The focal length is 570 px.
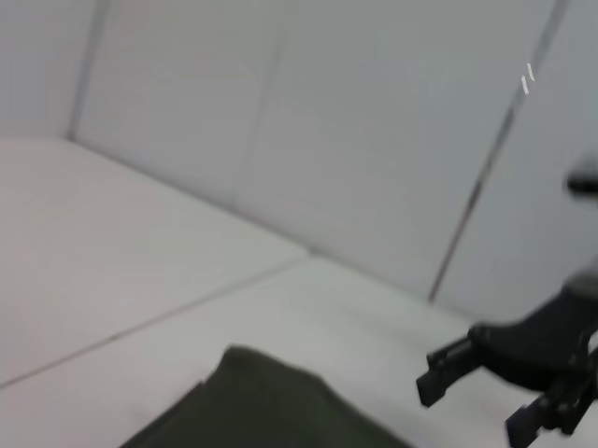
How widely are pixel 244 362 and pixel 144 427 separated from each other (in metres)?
0.128

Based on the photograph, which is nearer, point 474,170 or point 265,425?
point 265,425

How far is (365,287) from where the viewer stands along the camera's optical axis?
33.90 inches

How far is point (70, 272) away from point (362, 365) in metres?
0.329

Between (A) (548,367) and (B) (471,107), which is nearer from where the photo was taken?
(A) (548,367)

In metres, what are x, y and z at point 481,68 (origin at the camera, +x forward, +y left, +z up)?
(0.812, -0.267, 0.226)

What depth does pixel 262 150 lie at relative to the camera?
979mm

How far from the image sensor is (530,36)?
30.81 inches

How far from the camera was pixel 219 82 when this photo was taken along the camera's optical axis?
99.3 centimetres

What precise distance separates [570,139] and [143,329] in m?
0.606

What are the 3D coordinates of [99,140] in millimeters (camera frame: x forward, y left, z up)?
(1124, 378, 171)

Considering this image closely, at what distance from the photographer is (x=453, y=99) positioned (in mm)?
833

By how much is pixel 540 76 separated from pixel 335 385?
0.518 m

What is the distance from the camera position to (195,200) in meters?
1.020

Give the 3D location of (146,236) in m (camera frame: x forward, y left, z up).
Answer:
(0.779, 0.200, -0.012)

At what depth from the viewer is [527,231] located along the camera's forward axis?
32.10 inches

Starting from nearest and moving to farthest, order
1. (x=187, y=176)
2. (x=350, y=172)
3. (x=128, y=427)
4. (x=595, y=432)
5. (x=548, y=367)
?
1. (x=548, y=367)
2. (x=128, y=427)
3. (x=595, y=432)
4. (x=350, y=172)
5. (x=187, y=176)

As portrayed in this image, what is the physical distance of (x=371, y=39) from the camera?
0.872 m

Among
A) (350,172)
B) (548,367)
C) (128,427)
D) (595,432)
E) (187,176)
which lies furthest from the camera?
(187,176)

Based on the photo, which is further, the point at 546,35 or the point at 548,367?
the point at 546,35

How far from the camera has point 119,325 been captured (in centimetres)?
54.3

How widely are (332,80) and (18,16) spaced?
1.740 feet

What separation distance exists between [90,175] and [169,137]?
0.537ft
